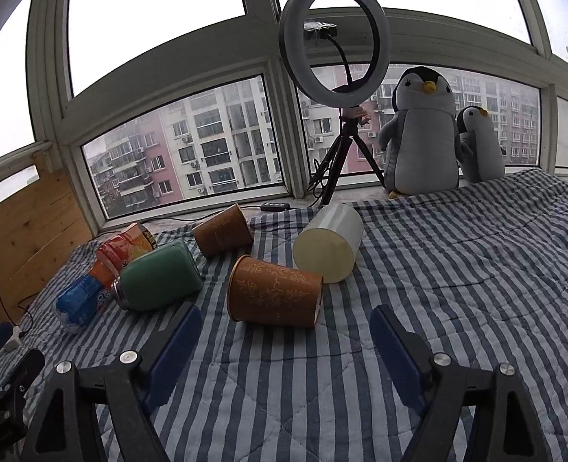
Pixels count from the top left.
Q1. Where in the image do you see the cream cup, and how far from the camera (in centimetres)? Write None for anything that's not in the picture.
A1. column 328, row 243, 26.9 cm

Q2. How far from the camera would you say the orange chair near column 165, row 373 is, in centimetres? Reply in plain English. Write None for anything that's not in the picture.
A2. None

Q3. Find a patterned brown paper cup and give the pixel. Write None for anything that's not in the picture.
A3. column 275, row 296

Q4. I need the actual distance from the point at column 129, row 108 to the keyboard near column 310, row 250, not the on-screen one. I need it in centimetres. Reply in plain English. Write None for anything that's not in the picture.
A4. None

